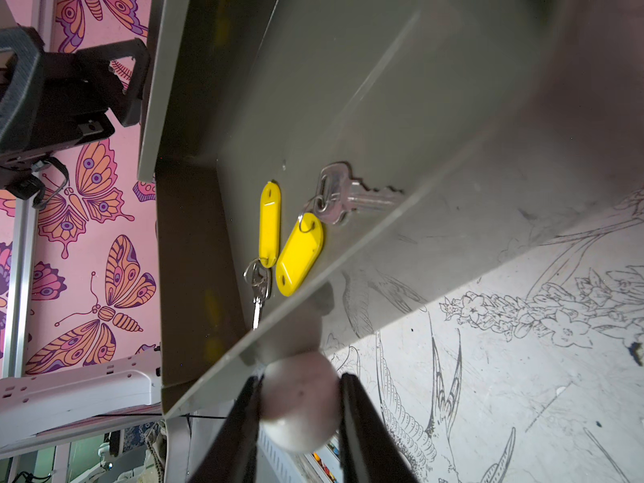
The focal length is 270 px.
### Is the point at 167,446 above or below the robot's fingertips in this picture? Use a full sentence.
In the picture, the point at 167,446 is below the robot's fingertips.

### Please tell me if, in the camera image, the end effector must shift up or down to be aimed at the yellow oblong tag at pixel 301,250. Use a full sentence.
Seen from the hand camera, aiming at the yellow oblong tag at pixel 301,250 calls for a shift up.

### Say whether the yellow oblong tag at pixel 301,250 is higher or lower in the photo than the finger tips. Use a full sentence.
The yellow oblong tag at pixel 301,250 is higher in the photo.

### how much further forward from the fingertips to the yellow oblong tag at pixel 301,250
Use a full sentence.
The axial distance from the jaws to the yellow oblong tag at pixel 301,250 is 2.2 inches.

